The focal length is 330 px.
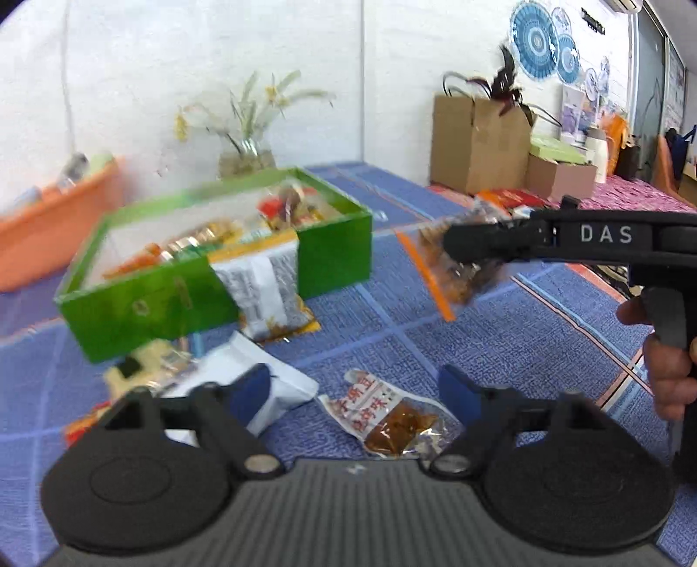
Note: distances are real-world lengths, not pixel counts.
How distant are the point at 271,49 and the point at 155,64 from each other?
9.55 inches

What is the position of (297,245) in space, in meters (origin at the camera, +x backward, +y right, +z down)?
(-0.234, -0.045, -0.032)

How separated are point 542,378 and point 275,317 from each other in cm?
19.9

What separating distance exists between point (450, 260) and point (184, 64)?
63.9 centimetres

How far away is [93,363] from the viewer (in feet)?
0.661

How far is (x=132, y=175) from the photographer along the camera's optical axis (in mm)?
517

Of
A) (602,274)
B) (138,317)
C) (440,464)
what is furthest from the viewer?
(602,274)

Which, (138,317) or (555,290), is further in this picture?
(555,290)

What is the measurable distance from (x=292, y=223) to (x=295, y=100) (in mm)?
456

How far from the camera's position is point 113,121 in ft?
1.440

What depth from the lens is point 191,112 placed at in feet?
1.588

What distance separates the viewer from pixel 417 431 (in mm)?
161

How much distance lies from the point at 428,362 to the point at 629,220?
0.551 feet

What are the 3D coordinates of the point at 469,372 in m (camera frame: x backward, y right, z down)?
(-0.213, 0.077, 0.058)

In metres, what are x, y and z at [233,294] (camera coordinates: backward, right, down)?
(-0.212, -0.086, 0.004)

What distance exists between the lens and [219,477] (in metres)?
0.052

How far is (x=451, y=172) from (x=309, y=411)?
74.4 cm

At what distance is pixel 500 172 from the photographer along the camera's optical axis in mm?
763

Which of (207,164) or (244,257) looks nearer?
(244,257)

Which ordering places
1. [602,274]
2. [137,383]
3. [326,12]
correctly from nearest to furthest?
[137,383]
[602,274]
[326,12]

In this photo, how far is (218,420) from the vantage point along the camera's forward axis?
7.3cm

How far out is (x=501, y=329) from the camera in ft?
0.814

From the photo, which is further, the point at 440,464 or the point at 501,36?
the point at 501,36
